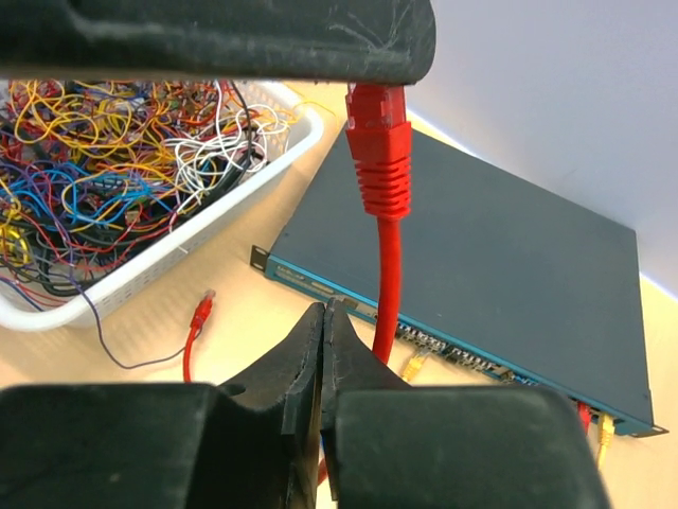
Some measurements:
[request] which direction does the white basket near (146, 265) need to be dragged to reach the yellow plug near (604, 444), right or left?
[A] right
[B] left
[reply] [A]
[request] Along the camera's depth axis, is the yellow plug near (604, 444) closer or farther than the white basket near (146, 265)?
[A] farther
[B] closer
[reply] [B]
